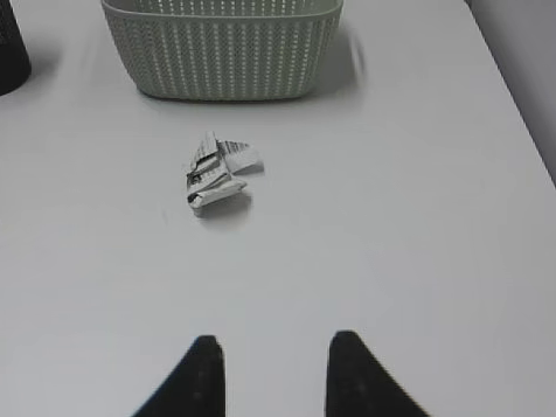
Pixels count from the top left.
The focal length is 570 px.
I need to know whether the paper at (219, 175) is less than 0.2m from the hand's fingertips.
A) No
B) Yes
A
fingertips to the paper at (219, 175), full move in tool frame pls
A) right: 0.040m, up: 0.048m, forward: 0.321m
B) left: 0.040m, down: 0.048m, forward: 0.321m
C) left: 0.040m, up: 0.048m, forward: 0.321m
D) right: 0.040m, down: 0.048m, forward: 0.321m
B
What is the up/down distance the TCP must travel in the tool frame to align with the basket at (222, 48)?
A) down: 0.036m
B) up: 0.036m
B
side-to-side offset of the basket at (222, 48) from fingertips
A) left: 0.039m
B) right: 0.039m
A
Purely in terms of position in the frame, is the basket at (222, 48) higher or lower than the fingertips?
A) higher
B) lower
A
